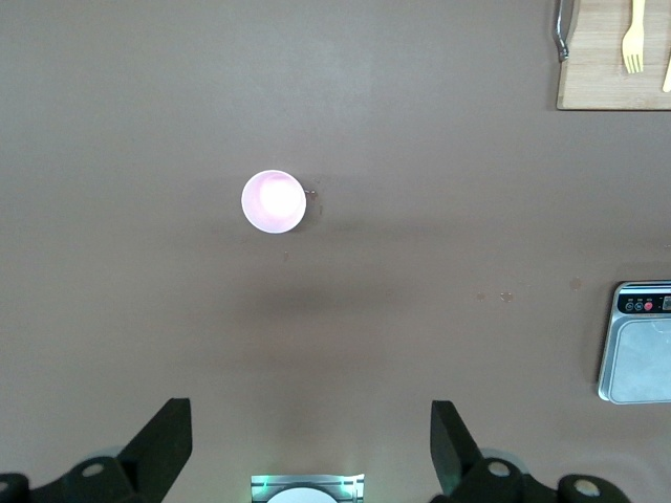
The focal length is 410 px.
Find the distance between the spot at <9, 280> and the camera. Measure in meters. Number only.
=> 0.580
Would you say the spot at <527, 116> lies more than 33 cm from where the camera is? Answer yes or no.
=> Yes.
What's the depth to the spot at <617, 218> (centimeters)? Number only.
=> 59.0
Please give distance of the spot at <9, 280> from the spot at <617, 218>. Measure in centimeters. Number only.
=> 88.6
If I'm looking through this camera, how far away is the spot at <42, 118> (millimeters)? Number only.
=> 524
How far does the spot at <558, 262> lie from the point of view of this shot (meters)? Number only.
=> 0.605
